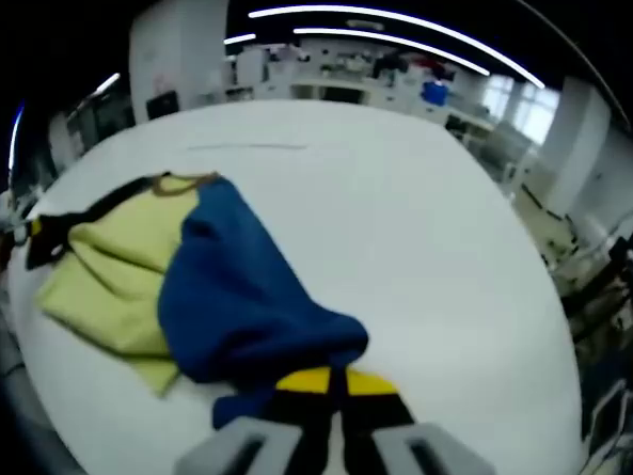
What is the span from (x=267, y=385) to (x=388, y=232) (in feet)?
0.630

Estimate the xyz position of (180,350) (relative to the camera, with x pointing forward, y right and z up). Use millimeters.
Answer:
(107, -85, -66)

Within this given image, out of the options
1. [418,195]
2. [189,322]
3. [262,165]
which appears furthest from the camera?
[262,165]

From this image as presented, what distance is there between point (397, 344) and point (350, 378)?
7.3cm

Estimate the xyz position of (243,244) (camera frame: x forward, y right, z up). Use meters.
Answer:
(0.188, -0.063, -0.005)

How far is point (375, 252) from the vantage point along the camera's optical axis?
215 millimetres

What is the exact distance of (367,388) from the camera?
0.263 ft

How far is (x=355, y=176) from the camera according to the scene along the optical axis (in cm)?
33.0

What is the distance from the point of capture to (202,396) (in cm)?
11.1

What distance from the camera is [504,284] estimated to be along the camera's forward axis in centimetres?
18.7

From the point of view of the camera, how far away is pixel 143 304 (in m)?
0.154

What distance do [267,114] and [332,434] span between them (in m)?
0.790

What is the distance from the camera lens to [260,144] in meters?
0.426

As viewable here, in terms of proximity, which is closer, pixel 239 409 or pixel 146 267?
pixel 239 409

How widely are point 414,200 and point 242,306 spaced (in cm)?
26.2

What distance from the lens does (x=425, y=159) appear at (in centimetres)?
42.4

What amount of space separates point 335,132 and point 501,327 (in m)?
0.505

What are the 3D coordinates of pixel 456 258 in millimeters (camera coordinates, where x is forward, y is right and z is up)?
(213, 153, -20)

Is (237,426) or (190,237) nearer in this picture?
(237,426)

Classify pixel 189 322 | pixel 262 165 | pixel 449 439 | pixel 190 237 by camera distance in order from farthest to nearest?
pixel 262 165
pixel 190 237
pixel 189 322
pixel 449 439

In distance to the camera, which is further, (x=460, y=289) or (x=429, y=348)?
(x=460, y=289)

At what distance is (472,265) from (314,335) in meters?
0.202

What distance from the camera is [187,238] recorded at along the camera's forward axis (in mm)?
181
